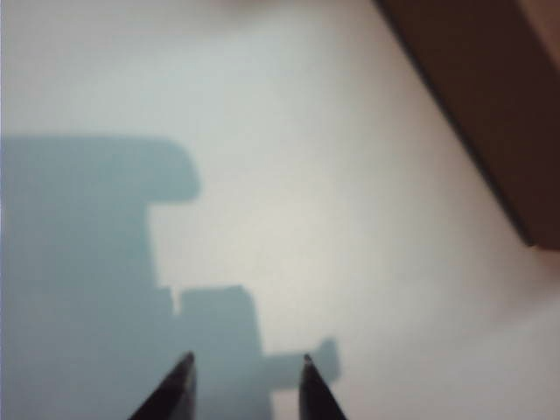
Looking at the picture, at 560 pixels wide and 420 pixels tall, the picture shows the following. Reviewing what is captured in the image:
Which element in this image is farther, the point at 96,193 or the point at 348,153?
the point at 348,153

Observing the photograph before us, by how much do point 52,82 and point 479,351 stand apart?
228 mm

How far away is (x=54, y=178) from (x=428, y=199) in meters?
0.166

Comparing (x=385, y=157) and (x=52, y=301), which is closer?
(x=52, y=301)

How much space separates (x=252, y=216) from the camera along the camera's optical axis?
0.177 m

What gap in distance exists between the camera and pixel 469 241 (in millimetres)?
198

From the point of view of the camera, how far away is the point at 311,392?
0.082 meters

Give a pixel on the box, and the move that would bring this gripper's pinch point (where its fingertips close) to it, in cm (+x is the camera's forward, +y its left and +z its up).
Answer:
[491,106], offset (7.1, -9.4, 8.1)

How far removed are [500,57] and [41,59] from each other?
17.9cm

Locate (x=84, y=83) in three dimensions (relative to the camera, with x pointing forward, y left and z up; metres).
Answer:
(0.164, 0.084, 0.053)

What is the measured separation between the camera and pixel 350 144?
0.613 ft

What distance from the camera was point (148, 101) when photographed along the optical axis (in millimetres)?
169

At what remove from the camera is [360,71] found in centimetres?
18.9

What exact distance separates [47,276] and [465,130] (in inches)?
7.62

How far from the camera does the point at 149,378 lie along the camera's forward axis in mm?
166

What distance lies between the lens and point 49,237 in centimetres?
16.0

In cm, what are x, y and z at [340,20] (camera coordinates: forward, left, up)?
(18.7, -2.5, 9.0)
